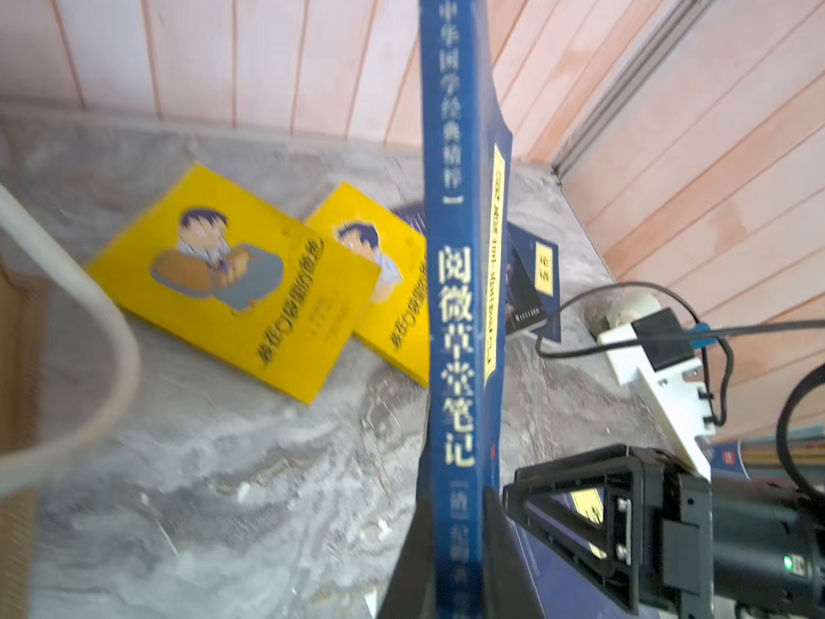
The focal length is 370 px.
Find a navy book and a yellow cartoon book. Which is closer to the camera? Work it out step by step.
Navy book: pixel (450, 27), depth: about 5.5 cm
Yellow cartoon book: pixel (217, 268), depth: about 34.8 cm
Depths: 5.5 < 34.8
Closer: navy book
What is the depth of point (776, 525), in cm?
17.4
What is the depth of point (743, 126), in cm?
55.9
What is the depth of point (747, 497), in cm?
18.3
